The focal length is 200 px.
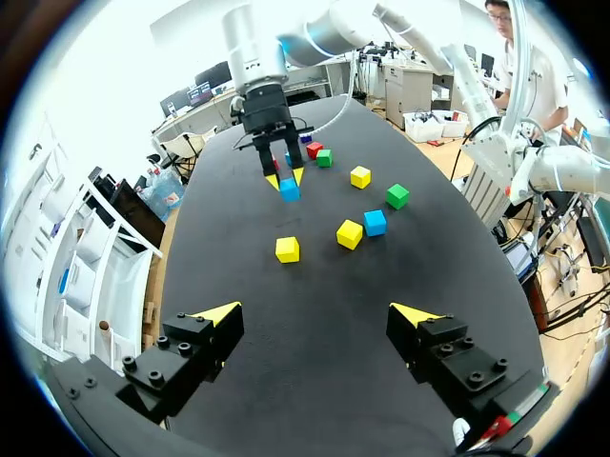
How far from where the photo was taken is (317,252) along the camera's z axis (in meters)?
0.329

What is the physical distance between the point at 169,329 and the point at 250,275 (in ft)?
0.866

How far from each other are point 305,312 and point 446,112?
250.7cm

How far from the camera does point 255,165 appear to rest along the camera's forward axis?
1.725 ft

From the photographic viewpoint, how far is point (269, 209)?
408 mm

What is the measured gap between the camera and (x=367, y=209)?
36.2cm

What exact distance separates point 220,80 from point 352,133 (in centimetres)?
258.2

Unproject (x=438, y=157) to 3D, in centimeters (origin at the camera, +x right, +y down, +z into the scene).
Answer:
(115.8, -70.6, 151.3)

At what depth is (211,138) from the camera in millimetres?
778

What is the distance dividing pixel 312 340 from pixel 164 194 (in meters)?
2.186

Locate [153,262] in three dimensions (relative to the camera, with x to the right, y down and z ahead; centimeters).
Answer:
(-148.1, 26.7, 140.6)

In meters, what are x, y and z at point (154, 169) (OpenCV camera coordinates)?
(-1.732, -0.690, 1.591)

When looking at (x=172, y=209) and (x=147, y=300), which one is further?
(x=172, y=209)

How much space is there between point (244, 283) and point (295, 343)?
0.134 meters

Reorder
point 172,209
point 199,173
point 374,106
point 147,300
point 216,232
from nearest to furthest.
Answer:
point 216,232, point 199,173, point 147,300, point 172,209, point 374,106

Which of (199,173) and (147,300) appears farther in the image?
(147,300)

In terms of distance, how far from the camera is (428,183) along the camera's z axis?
14.69 inches

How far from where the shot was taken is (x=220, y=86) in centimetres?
192.2

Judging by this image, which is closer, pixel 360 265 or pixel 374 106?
pixel 360 265

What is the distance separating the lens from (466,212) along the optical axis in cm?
31.3

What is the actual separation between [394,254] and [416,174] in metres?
0.216

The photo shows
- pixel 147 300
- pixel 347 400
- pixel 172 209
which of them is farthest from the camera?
pixel 172 209

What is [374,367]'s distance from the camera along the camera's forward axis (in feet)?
0.690
